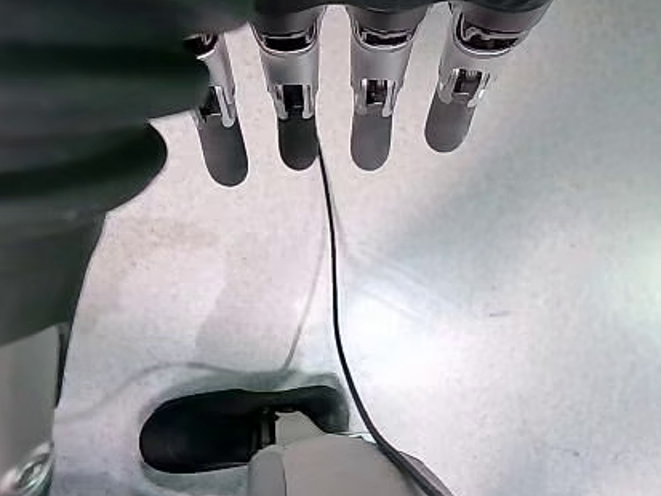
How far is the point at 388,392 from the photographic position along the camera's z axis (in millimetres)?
542

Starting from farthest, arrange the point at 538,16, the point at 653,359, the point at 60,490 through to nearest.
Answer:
the point at 653,359 > the point at 60,490 > the point at 538,16

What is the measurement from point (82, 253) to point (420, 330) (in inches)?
20.29

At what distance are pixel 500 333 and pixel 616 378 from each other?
0.502ft

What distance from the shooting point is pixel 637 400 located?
59.0 centimetres

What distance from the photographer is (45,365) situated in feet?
0.234

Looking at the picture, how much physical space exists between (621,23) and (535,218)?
27.0 cm

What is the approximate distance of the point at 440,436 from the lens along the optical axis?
0.547 metres

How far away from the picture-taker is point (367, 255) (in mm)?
557

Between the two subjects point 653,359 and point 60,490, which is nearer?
point 60,490

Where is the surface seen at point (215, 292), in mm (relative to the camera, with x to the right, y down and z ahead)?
(-121, 46, 527)

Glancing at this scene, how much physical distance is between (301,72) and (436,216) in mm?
447

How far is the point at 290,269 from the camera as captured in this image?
54.2 cm

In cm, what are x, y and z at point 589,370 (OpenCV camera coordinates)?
(29.8, 14.1, 58.3)

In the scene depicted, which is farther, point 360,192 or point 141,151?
point 360,192

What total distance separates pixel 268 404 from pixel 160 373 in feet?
0.372

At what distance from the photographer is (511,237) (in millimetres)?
586

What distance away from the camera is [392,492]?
0.668 ft

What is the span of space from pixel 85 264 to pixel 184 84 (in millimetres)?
29

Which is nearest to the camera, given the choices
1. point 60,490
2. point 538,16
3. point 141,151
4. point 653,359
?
point 141,151

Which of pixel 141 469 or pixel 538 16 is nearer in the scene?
pixel 538 16

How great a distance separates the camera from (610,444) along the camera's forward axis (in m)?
0.579

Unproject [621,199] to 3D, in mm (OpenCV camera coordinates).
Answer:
(343, -57, 613)
